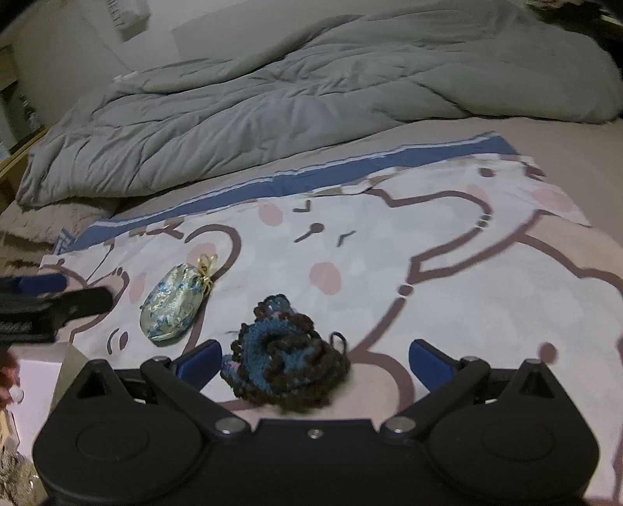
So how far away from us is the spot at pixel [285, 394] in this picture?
around 18.0 cm
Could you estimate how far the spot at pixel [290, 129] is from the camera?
around 50.0 cm
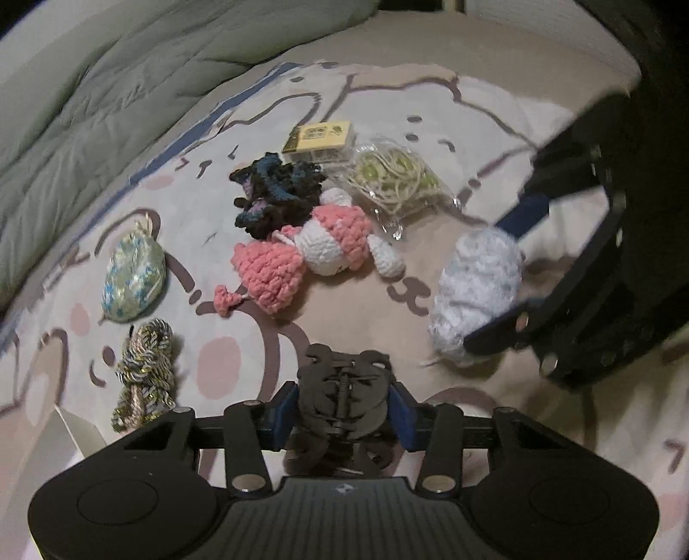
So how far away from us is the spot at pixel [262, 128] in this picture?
around 37.2 cm
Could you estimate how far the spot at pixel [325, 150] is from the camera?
around 30.4 cm
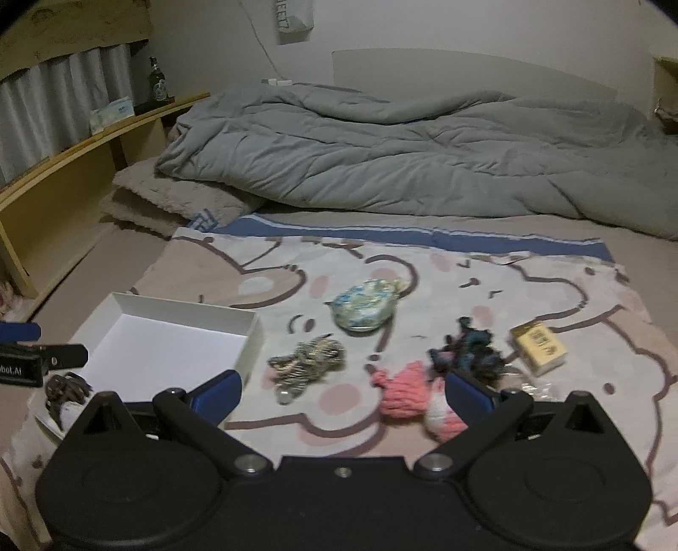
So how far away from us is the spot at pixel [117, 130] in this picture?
around 67.1 cm
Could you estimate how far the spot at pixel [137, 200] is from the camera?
around 71.0 cm
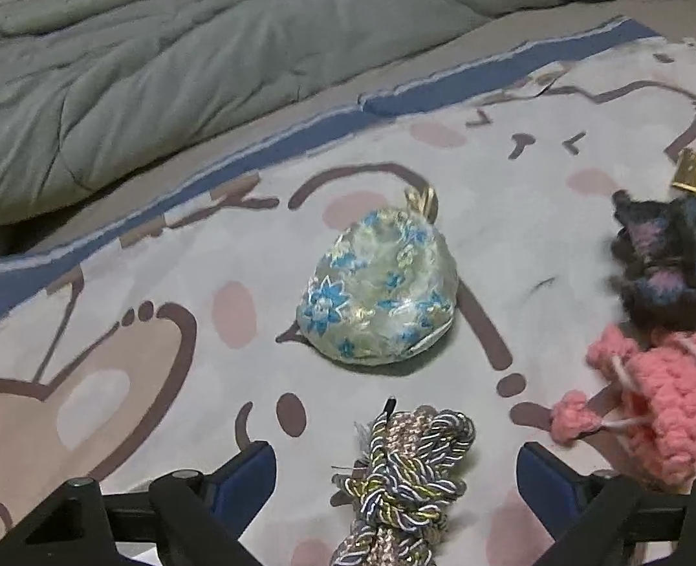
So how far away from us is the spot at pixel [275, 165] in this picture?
around 35.8 cm
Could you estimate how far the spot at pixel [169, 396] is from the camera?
around 25.6 cm
